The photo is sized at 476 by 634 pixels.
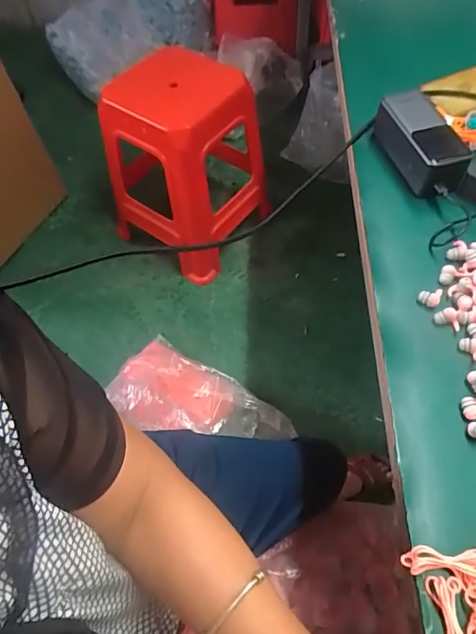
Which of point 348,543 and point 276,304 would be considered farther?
point 276,304

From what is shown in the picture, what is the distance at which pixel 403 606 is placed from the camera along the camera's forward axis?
60.8 cm

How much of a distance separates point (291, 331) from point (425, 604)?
3.332 ft

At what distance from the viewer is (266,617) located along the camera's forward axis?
0.908 feet

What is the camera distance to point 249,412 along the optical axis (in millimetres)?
1067

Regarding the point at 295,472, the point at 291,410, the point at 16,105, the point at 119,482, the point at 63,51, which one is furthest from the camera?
the point at 63,51

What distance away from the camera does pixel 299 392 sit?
1.205 m

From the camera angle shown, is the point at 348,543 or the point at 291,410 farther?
the point at 291,410

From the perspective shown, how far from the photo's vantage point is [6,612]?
0.236 metres

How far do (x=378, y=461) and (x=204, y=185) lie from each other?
0.835 m

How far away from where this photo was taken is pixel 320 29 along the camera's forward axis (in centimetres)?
247.9

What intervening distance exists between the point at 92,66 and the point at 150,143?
1.317 metres

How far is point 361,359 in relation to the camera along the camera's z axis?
1247 millimetres

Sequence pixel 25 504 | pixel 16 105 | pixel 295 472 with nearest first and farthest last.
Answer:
pixel 25 504 < pixel 295 472 < pixel 16 105

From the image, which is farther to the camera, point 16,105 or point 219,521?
point 16,105

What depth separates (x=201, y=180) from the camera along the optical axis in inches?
46.42

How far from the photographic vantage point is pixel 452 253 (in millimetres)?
464

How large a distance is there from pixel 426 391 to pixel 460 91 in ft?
1.503

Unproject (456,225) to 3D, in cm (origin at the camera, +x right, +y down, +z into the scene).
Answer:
(23.9, -10.0, 48.2)

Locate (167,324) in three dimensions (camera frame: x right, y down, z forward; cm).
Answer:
(-21.7, 2.3, 134.7)

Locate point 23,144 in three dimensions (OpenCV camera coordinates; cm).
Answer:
(-64.9, -52.2, 133.5)

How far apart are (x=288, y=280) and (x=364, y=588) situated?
956 mm

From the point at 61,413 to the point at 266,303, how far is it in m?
1.140
